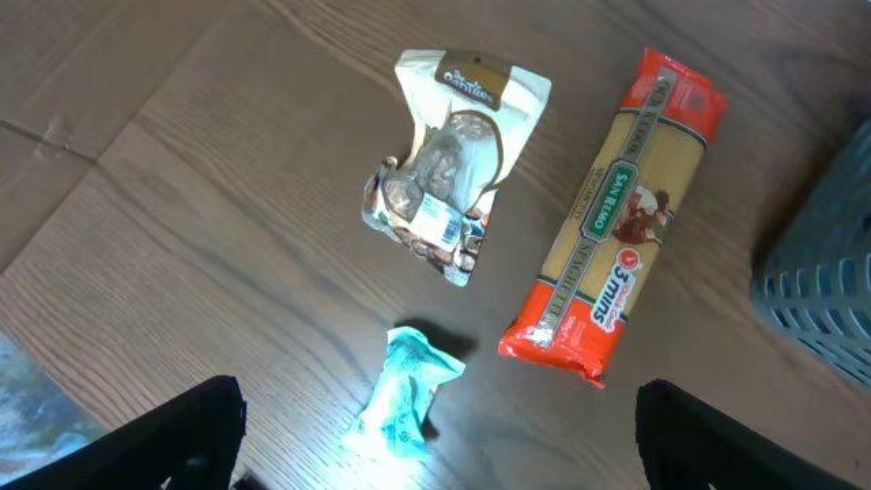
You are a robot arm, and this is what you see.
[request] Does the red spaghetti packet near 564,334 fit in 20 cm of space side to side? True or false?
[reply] true
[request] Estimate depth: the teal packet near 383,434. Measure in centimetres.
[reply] I'd say 37.5 cm.
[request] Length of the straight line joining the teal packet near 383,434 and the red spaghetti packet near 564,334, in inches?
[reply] I get 7.0 in.
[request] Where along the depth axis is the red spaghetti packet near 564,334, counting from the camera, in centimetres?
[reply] That's 38.4 cm.
